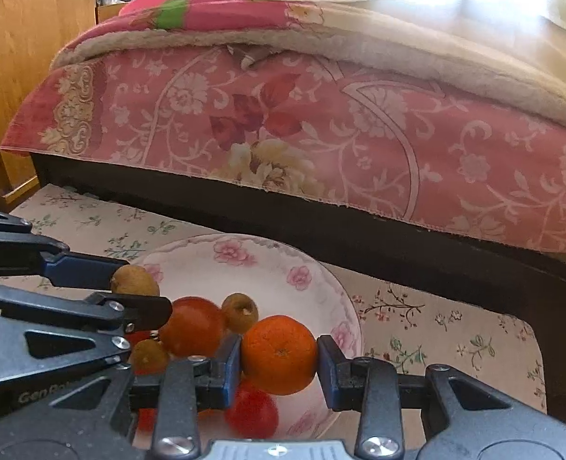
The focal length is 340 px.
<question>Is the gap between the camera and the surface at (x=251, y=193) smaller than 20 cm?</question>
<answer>Nope</answer>
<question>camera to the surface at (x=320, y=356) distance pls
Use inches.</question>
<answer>4.9</answer>
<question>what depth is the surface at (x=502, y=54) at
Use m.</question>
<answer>0.197</answer>
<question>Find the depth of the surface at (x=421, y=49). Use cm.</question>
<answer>20.8</answer>
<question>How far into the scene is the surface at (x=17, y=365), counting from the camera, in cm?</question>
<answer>6.6</answer>
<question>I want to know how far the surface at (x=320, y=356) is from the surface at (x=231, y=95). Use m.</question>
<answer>0.224</answer>
